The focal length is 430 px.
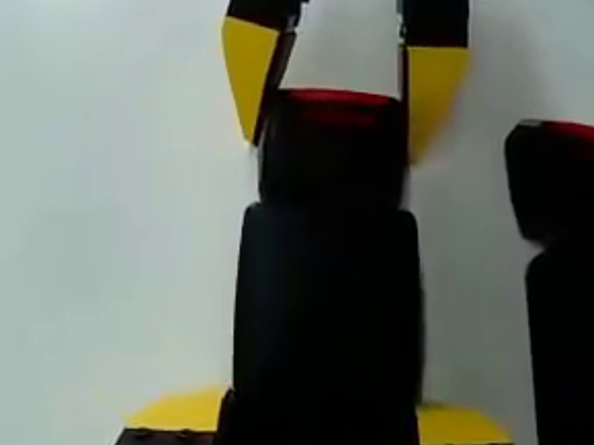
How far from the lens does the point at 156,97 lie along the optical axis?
18.1 cm

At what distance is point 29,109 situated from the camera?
0.594ft

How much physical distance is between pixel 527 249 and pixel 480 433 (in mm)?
89

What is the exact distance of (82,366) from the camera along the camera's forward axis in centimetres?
13.0

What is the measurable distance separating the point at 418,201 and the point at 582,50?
159 mm

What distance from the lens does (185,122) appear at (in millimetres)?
175

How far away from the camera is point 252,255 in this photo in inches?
4.59

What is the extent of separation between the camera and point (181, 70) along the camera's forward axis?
189 mm

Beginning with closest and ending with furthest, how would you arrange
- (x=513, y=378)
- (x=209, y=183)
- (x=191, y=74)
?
1. (x=513, y=378)
2. (x=209, y=183)
3. (x=191, y=74)

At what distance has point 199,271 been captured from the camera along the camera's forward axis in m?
0.146

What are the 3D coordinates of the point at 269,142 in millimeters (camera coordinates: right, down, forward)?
(-9, -27, 145)

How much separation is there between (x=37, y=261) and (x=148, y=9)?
150 millimetres

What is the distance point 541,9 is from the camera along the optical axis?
0.707ft

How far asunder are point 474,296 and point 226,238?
3.51 inches

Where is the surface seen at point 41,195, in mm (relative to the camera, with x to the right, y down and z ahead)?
(-107, -9, 159)

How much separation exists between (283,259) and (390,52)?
0.129 metres

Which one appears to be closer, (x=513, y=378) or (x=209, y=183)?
(x=513, y=378)

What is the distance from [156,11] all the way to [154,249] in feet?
0.464

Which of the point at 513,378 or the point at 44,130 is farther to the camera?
the point at 44,130

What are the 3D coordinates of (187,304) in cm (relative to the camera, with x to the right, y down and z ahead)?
(-3.7, 2.8, 14.1)

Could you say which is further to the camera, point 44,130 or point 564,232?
point 44,130

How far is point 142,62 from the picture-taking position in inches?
7.54

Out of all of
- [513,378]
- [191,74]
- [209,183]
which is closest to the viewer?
[513,378]
